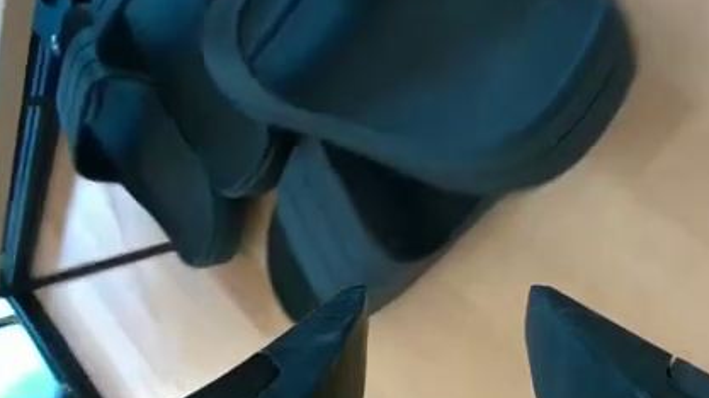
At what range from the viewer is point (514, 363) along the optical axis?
0.893 feet

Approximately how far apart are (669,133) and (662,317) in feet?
0.26

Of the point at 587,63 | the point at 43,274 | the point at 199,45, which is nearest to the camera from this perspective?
the point at 587,63

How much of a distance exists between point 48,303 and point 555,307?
64.3 centimetres

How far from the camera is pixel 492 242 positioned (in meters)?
0.27

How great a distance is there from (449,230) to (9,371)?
1.964ft

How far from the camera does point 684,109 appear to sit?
209mm

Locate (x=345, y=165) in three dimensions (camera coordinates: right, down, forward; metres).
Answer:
(-0.003, -0.015, 0.262)

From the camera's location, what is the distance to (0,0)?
0.24 meters

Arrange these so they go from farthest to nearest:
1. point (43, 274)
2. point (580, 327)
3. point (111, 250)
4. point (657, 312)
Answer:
point (43, 274) → point (111, 250) → point (657, 312) → point (580, 327)

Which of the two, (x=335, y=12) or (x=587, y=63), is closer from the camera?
(x=587, y=63)

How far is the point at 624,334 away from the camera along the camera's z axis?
0.257 feet

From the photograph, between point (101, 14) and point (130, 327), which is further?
point (130, 327)

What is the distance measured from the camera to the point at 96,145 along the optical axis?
0.42 m

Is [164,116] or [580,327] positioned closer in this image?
[580,327]

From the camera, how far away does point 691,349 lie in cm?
21.8

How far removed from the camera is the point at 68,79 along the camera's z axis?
0.41m

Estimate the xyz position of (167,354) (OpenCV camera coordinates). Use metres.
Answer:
(-0.158, 0.133, 0.478)

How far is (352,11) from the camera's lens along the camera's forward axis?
0.27 m

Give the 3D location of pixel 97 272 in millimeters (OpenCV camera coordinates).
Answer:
(-239, 70, 532)

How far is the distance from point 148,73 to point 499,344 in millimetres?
280

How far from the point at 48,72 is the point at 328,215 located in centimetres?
34.4

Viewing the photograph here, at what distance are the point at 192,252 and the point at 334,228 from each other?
0.476ft
